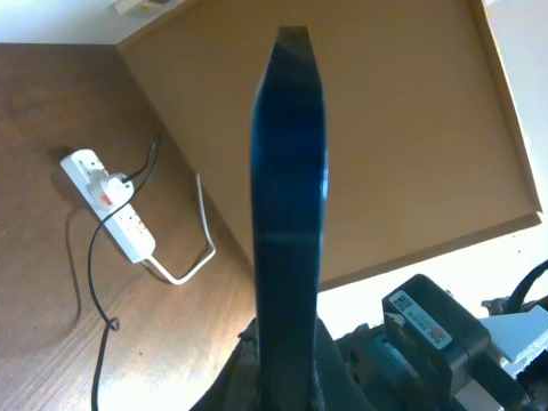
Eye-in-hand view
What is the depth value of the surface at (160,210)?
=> Approx. 31.5 in.
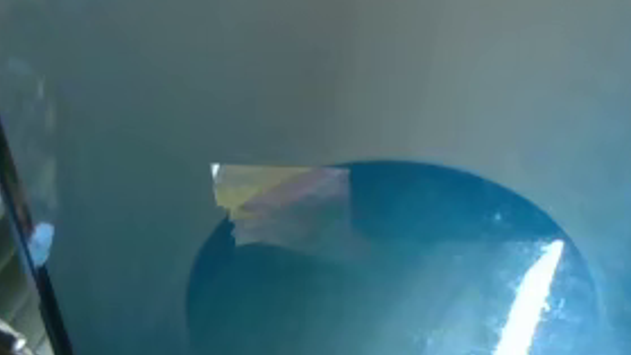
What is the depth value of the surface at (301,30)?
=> Approx. 2.6 in.
